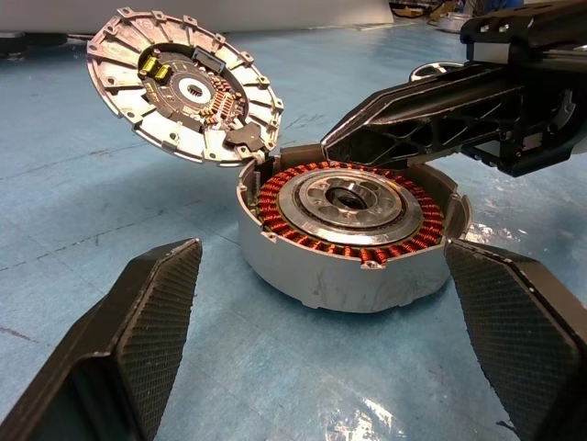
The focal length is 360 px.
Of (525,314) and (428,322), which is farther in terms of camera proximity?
(428,322)

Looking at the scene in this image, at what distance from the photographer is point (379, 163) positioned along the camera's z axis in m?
0.137

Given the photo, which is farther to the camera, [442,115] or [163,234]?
[163,234]

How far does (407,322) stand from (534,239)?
0.339 ft

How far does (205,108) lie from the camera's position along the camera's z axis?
6.82 inches

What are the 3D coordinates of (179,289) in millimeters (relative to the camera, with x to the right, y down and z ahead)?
(-28, 16, 88)

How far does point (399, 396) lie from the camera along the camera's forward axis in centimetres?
11.3

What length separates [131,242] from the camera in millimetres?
163

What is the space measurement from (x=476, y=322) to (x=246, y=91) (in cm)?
15.7

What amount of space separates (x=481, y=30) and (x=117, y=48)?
151mm

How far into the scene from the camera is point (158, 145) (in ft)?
0.475

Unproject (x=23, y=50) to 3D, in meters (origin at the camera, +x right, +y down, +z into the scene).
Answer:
(-0.339, -0.216, 0.448)

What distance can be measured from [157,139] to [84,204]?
7.3cm

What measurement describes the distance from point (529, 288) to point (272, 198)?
0.342 feet

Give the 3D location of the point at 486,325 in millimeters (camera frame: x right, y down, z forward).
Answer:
(44, 24, 83)

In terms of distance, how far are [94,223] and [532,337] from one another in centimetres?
17.8

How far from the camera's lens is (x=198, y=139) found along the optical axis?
0.513ft

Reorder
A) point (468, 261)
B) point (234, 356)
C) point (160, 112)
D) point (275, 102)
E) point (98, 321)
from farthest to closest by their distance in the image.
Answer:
1. point (275, 102)
2. point (160, 112)
3. point (234, 356)
4. point (468, 261)
5. point (98, 321)

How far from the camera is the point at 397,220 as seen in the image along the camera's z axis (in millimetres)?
142

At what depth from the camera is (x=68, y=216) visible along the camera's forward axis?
0.177 m

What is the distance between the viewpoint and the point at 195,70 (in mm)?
185

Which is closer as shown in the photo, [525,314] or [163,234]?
[525,314]

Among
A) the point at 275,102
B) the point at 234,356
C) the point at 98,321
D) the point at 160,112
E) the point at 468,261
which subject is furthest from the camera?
the point at 275,102
